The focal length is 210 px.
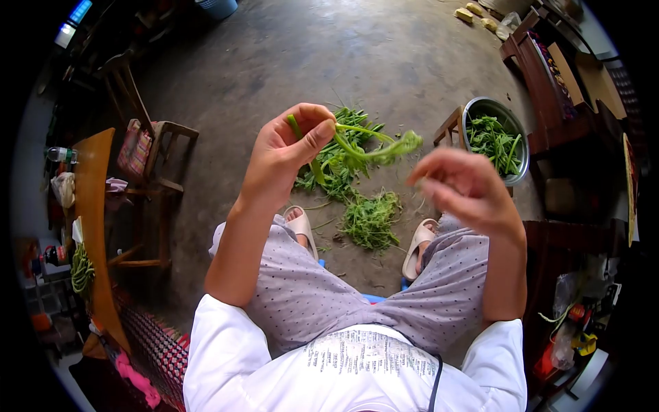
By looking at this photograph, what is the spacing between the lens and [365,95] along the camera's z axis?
81.3 centimetres

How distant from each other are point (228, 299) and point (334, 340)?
0.172 metres

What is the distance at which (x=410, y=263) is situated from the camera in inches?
28.66

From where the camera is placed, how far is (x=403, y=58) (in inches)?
31.11

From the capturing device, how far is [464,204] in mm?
160

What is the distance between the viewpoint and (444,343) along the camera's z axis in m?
0.337

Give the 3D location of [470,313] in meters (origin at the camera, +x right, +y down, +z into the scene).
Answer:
(0.255, 0.197, 0.292)

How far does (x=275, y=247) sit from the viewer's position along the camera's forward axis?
0.403 m

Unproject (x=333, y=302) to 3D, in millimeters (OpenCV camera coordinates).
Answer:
(3, 225, 462)

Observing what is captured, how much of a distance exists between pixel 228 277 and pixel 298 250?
234 mm

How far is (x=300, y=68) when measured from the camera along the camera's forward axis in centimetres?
86.0

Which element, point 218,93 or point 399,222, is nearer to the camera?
point 399,222

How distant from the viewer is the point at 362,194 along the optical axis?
80.8 cm

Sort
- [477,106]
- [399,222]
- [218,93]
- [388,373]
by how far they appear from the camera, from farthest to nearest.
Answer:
[218,93], [399,222], [477,106], [388,373]

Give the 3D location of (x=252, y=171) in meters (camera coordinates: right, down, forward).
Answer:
(-0.077, -0.034, 0.191)

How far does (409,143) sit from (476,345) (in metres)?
0.314

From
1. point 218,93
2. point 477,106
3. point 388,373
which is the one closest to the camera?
point 388,373

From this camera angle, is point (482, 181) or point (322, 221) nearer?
point (482, 181)

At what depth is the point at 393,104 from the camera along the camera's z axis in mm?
796

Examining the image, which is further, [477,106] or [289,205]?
[289,205]

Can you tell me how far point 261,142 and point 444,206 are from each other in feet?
0.598

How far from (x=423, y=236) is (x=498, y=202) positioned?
614 mm

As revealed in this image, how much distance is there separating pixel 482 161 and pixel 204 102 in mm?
1250
